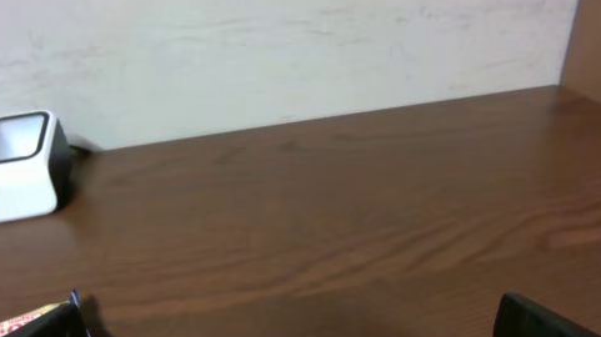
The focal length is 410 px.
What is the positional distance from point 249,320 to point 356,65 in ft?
1.38

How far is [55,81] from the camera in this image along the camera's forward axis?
53.4cm

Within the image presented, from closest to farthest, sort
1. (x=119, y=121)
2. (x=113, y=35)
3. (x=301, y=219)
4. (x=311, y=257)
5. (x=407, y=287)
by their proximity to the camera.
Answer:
(x=407, y=287) < (x=311, y=257) < (x=301, y=219) < (x=113, y=35) < (x=119, y=121)

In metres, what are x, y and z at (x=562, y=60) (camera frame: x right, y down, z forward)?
(0.410, -0.168, 0.657)

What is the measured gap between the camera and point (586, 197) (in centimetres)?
40.3

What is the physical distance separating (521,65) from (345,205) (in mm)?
423

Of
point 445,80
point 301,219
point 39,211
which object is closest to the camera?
point 301,219

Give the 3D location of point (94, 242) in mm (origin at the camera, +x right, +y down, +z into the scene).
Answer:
(-207, 75, 392)

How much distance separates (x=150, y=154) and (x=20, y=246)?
8.17 inches

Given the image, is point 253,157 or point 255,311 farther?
point 253,157

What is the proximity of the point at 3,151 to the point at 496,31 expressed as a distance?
2.213ft

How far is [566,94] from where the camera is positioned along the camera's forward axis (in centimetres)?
63.7

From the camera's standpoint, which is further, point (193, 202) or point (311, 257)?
point (193, 202)

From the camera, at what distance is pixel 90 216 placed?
0.44 m

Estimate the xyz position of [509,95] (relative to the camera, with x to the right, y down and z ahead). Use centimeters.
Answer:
(32.4, -11.3, 64.9)

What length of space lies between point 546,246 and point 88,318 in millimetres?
381

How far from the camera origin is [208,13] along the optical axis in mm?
532

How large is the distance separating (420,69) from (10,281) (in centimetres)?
57.6

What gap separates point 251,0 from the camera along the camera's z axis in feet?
1.76

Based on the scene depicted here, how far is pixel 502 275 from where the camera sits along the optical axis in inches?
12.56

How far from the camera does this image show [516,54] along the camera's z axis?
63.8cm

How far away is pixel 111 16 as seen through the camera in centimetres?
51.3

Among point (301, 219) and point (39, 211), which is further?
point (39, 211)
